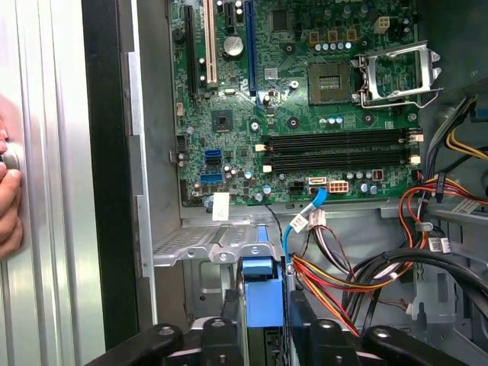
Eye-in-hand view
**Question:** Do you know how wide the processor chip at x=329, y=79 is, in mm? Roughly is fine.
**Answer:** It's about 41 mm across.

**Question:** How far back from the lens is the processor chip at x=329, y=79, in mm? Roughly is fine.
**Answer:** I'd estimate 301 mm.

